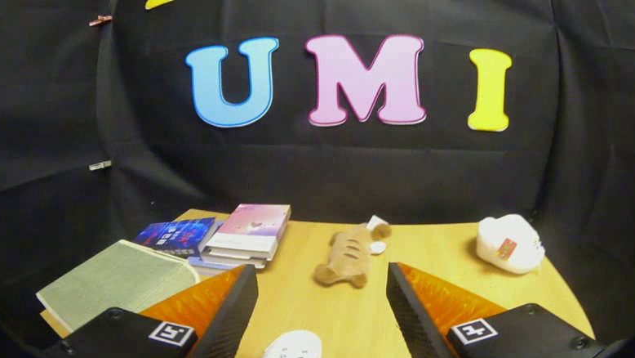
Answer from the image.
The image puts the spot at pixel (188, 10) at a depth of 28.4 inches.
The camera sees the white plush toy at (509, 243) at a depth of 17.3 inches.
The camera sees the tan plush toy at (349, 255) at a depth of 22.5 inches.
